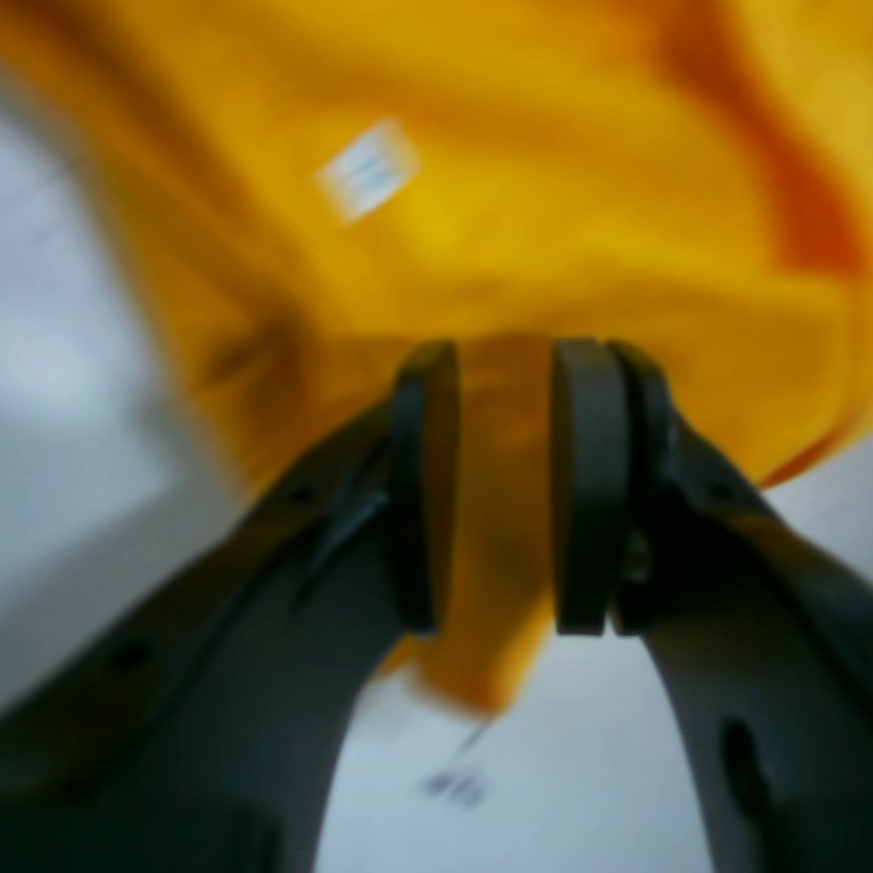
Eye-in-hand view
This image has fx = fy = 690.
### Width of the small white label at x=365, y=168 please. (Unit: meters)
0.014 meters

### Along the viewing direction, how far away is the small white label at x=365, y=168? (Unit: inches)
5.3 inches

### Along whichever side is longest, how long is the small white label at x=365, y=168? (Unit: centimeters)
2.0 centimeters

